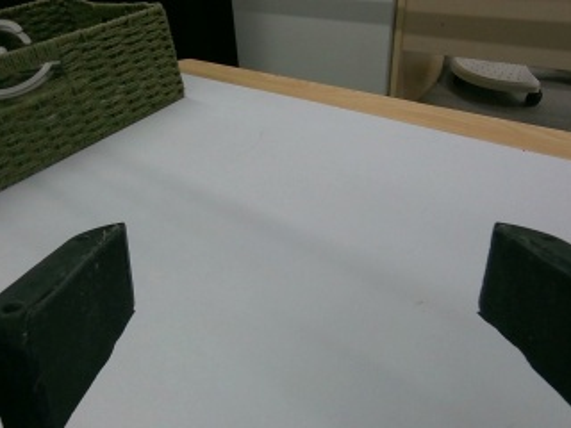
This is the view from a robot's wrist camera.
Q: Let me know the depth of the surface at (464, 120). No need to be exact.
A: About 0.46 m
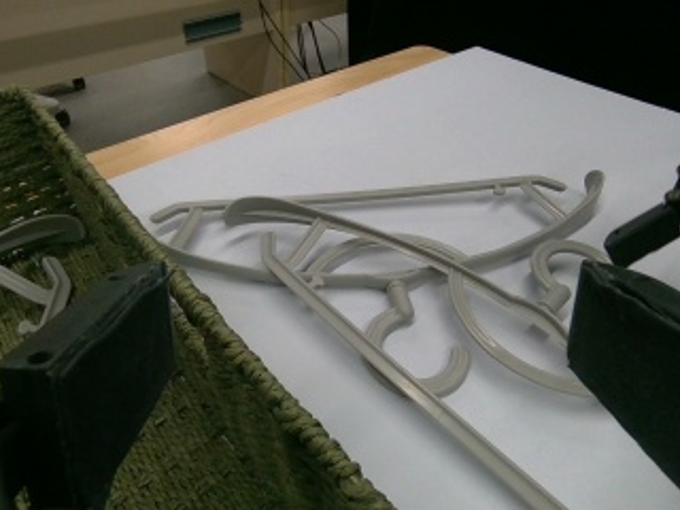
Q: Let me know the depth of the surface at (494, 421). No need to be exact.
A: About 0.26 m
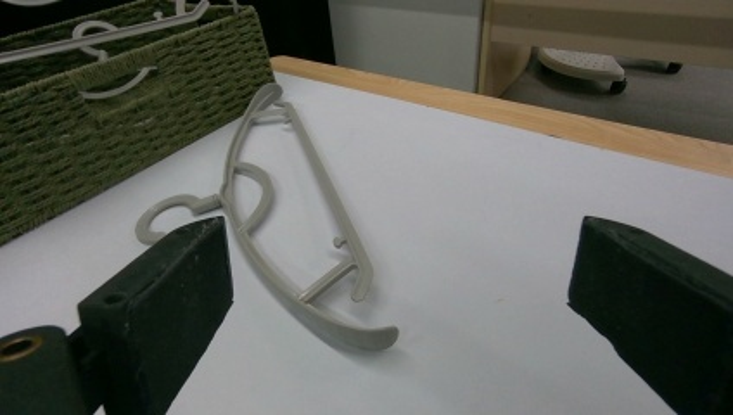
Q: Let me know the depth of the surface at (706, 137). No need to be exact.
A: About 1.30 m
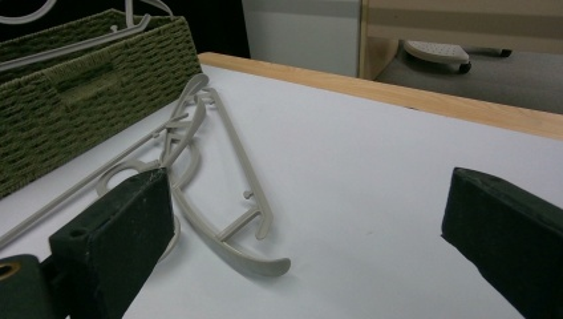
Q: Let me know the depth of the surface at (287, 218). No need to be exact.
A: About 0.29 m
